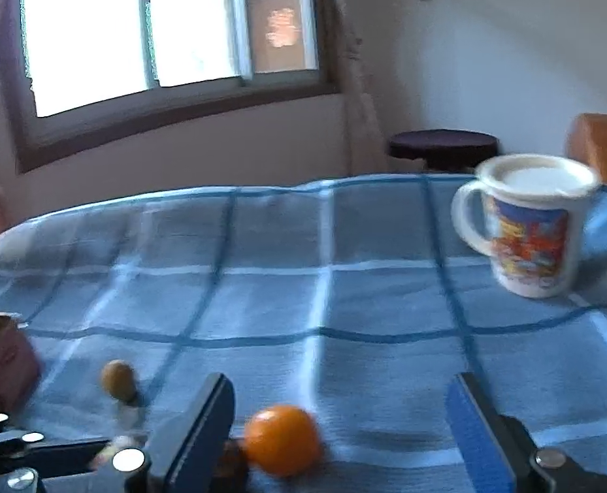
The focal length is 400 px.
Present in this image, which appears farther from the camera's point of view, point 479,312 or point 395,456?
point 479,312

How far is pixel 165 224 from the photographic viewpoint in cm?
43.0

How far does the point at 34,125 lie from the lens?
1.066 metres

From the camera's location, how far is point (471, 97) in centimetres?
216.7

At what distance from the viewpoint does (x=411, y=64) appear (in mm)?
2310

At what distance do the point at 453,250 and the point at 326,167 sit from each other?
6.748 ft

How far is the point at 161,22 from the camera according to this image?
143.1cm

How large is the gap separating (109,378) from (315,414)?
135 mm

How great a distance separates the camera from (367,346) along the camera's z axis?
0.256 m

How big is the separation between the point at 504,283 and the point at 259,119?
1.733 m

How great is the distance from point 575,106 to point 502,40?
57.1 cm

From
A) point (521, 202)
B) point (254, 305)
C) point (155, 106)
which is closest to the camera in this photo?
point (521, 202)

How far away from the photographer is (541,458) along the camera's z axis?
6.6cm

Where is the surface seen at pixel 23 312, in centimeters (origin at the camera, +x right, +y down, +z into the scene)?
(-31.6, 6.6, 36.4)

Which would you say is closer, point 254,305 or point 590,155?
point 254,305

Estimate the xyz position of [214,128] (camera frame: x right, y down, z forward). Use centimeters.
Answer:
(-38.9, -51.2, 166.1)

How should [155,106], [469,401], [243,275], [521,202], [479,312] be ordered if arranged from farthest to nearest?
[155,106]
[243,275]
[479,312]
[521,202]
[469,401]

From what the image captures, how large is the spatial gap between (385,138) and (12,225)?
2206 mm

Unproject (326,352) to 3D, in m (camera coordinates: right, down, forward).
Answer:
(0.014, 0.067, 0.249)

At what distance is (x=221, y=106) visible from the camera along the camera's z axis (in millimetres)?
1661

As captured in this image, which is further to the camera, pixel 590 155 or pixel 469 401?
pixel 590 155

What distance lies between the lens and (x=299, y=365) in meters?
0.242

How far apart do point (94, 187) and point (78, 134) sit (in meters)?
0.201
